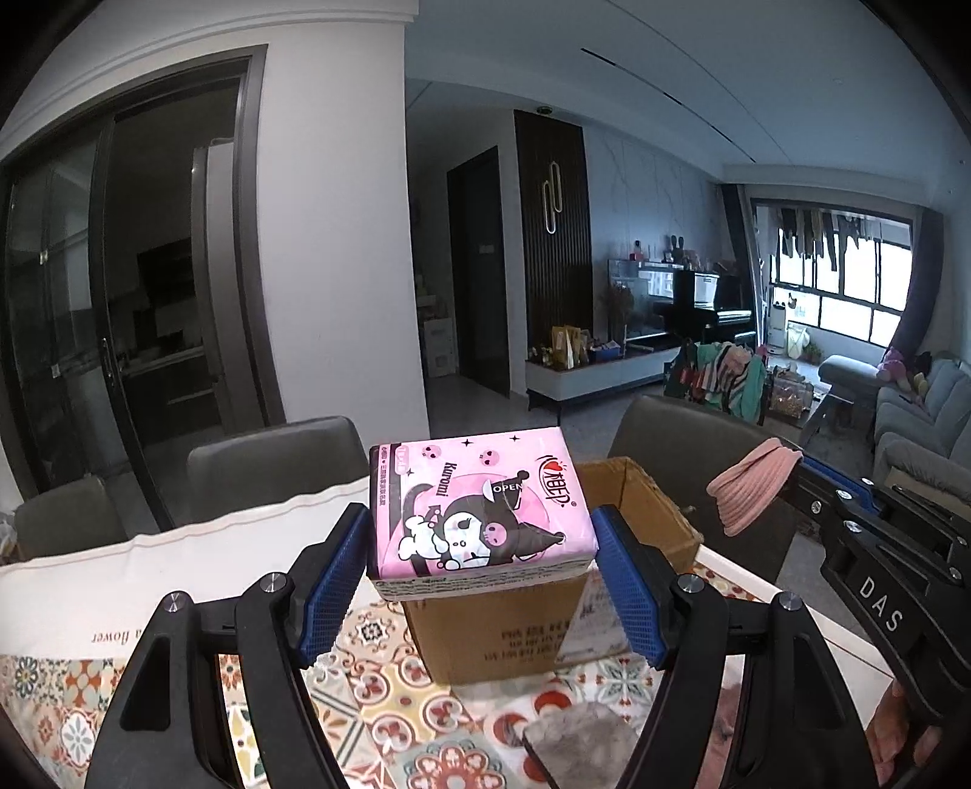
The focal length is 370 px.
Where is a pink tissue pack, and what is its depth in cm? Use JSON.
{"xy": [477, 513], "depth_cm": 11.0}
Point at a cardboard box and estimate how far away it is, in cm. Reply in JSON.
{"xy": [541, 628], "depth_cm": 25.4}
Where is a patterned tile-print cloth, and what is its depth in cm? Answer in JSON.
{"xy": [395, 729], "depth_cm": 23.8}
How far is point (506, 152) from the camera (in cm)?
229.0
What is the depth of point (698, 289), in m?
3.333
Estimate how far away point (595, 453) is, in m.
2.173
